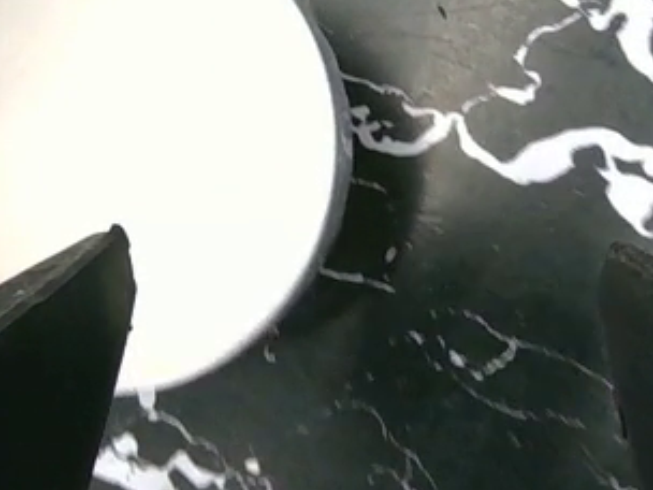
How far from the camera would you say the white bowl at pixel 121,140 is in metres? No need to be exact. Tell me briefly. Roughly 0.21 m.
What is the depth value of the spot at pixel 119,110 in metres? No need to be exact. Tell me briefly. Maybe 0.21 m.
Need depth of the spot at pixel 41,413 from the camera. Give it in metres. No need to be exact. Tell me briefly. The spot at pixel 41,413 sits about 0.11 m away.
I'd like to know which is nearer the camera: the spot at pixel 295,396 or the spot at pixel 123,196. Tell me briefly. The nearer one is the spot at pixel 123,196.
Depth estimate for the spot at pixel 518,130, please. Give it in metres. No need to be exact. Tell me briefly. 0.24 m, roughly.
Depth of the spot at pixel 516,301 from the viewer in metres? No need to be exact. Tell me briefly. That's 0.24 m.
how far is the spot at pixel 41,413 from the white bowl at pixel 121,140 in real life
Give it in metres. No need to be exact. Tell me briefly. Somewhere around 0.11 m.
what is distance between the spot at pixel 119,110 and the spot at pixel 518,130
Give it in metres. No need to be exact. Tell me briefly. 0.11 m
